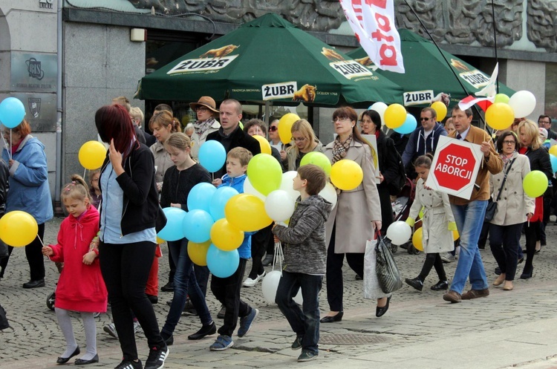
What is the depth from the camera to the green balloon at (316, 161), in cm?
1472.3
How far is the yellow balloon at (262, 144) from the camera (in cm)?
1760.2
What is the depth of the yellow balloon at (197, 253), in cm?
1417.2
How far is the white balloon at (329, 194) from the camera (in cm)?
1423.4
